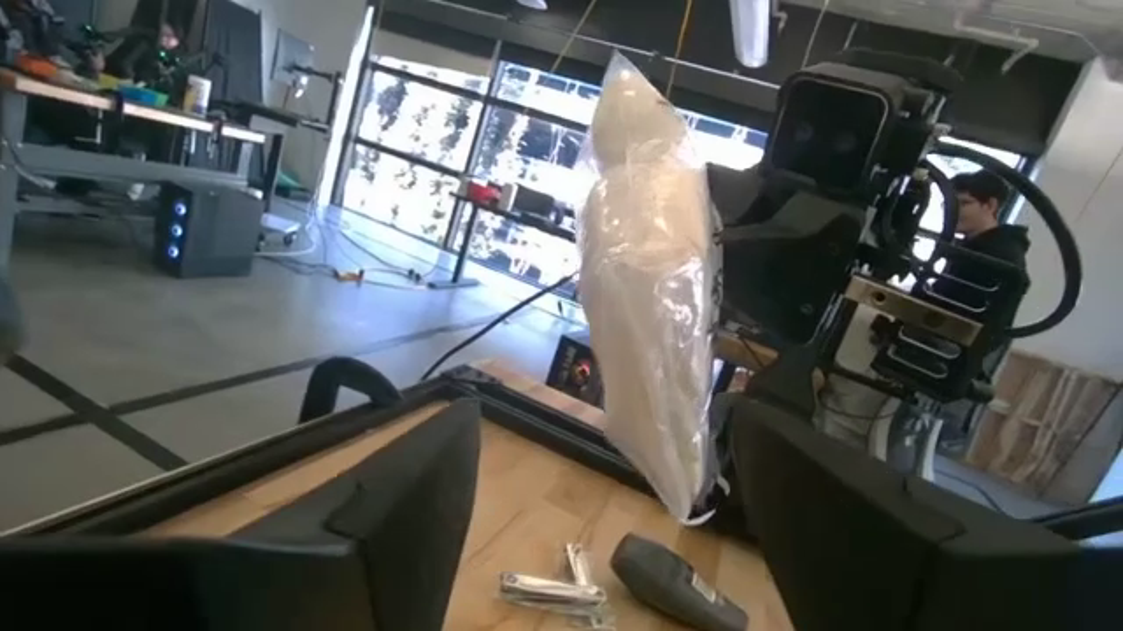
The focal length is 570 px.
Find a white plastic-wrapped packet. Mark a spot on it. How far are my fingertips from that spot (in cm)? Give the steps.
Where the fingertips would meet: pixel (617, 420), depth ≈ 11.0 cm
White plastic-wrapped packet: pixel (644, 221), depth ≈ 12.7 cm
Ahead = object depth - fingertip depth = 12.7 - 11.0 = 1.7 cm
Right of the fingertips ≈ 0.8 cm
Down from the fingertips ≈ -4.1 cm
Straight-line distance = √(ahead² + right² + down²) = √(1.7² + 0.8² + (-4.1)²) = 4.5 cm
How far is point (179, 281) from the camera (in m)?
3.084
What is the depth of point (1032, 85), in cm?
383.2
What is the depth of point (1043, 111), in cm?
382.5
